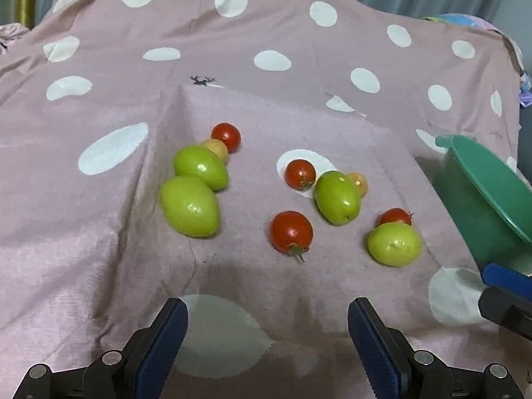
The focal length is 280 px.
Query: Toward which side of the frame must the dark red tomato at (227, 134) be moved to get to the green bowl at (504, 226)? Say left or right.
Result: Right.
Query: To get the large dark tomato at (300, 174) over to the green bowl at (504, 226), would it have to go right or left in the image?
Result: Right.
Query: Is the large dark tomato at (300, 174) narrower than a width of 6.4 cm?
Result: Yes.
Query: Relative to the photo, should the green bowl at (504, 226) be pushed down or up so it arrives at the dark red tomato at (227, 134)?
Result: Up.
